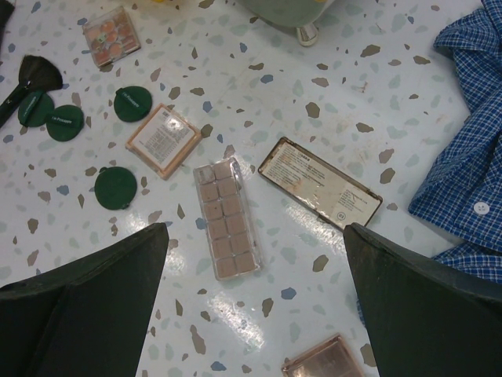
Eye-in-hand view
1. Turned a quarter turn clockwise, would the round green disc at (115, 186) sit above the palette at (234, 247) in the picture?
Yes.
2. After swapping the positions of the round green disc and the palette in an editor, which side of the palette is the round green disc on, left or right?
Right.
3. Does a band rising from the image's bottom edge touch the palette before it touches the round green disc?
Yes.
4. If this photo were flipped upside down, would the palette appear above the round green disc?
Yes.
